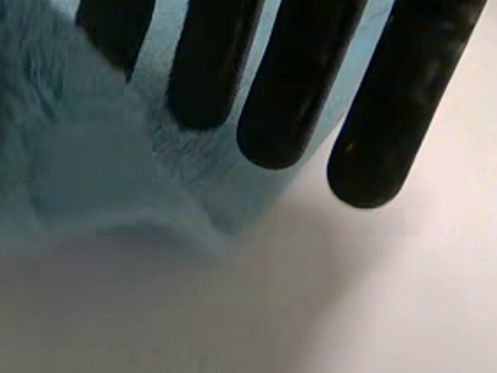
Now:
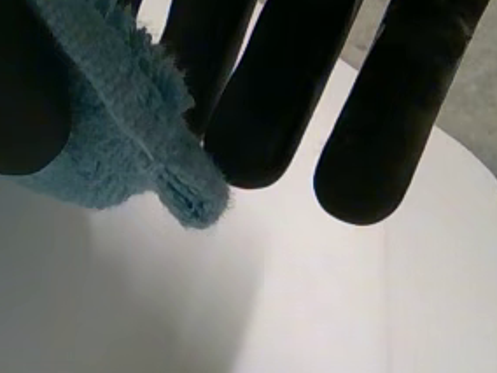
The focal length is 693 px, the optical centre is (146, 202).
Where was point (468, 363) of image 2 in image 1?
out of view
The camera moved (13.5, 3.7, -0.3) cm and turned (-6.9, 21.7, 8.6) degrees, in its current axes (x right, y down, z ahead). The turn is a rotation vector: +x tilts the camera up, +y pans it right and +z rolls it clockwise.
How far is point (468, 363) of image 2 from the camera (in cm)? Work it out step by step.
Same point in image 1: out of view, so can't triangulate
Depth ~ 29.9 cm
